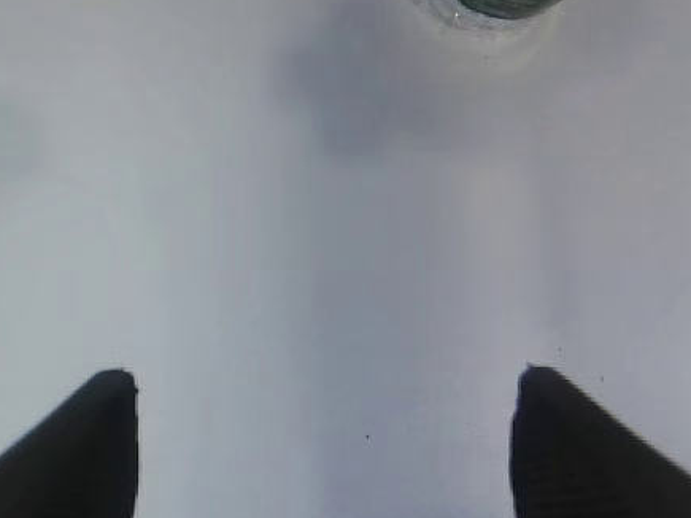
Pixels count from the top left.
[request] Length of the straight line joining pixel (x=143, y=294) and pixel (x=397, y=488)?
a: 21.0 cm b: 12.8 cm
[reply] b
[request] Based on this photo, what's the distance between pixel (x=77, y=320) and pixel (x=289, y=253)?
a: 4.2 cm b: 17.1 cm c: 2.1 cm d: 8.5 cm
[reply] d
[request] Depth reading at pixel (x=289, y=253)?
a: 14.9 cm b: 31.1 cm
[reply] b
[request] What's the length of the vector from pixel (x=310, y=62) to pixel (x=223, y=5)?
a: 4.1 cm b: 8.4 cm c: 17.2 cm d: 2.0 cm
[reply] a
